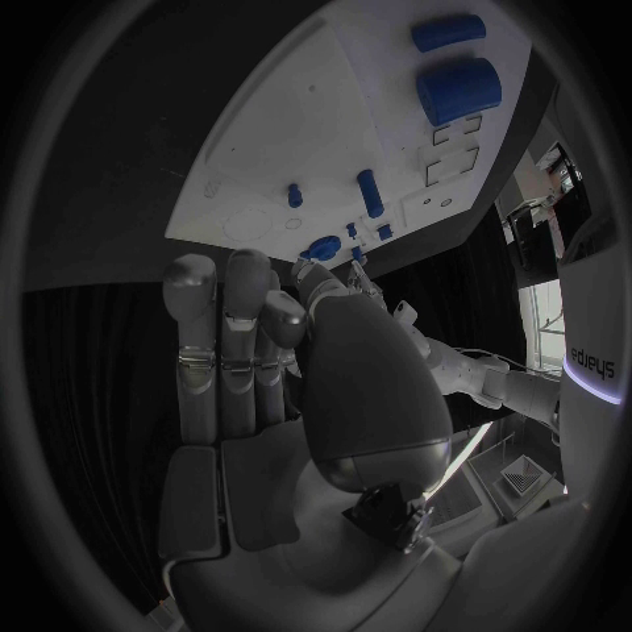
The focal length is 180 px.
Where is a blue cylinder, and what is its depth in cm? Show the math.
Location: (374, 204)
Edge pixels: (363, 172), (377, 216)
Size in pixels = √((377 − 363)² + (216 − 172)²) = 46 px
True size ≈ 3.8 cm
Distance from the camera = focal length × true size / size in pixels = 180 × 3.8 / 46 = 14.9 cm
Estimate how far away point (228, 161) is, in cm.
9.9
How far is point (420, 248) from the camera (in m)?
0.495
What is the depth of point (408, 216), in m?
0.263
